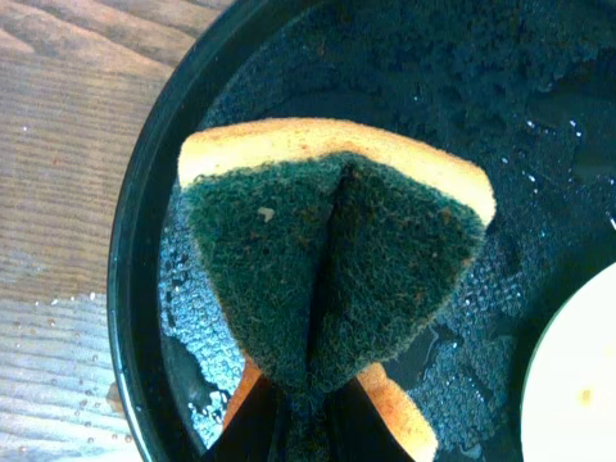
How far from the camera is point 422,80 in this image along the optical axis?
0.208 metres

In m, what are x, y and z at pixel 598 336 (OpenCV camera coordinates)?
(0.144, 0.053, 0.205)

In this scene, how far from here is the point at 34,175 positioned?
0.192 m

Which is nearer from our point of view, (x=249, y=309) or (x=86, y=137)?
(x=249, y=309)

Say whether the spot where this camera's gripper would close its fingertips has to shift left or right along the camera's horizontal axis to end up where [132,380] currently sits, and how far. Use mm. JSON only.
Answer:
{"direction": "left", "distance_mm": 75}

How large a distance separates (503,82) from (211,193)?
20.0cm

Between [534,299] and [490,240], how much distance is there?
3.9 centimetres

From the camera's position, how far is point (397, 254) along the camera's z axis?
0.068 meters

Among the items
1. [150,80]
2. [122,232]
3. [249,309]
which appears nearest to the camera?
[249,309]

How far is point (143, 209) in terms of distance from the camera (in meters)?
0.181

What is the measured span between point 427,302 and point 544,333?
161 millimetres

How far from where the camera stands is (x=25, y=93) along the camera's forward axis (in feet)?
0.629

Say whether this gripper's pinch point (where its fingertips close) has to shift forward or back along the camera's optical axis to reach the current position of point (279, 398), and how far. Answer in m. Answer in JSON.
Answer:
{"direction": "back", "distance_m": 0.021}

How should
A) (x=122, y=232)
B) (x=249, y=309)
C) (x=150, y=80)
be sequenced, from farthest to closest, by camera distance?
(x=150, y=80) > (x=122, y=232) > (x=249, y=309)

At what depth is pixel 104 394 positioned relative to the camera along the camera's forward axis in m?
0.196

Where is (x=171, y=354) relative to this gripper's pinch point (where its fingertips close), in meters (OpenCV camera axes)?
(-0.063, 0.024, 0.099)

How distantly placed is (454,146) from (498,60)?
0.050m

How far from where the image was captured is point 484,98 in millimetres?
212

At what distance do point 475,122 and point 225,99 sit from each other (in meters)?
0.125

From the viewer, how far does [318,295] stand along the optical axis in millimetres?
75

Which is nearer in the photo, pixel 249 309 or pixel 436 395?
pixel 249 309

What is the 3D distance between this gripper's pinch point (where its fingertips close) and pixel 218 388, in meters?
0.116

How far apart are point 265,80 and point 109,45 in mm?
75

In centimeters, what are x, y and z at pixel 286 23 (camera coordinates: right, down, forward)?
(-1.0, -9.9, 19.8)

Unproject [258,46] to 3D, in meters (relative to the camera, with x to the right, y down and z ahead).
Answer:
(-0.023, -0.087, 0.196)

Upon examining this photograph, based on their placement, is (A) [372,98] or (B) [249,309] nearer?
(B) [249,309]

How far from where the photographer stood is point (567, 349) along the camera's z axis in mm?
200
